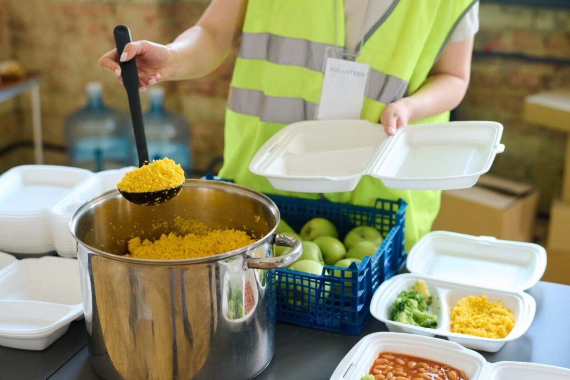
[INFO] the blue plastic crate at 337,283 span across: 26 centimetres
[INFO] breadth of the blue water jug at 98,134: 23 centimetres
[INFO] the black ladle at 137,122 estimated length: 32 centimetres
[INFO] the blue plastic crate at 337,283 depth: 179 centimetres
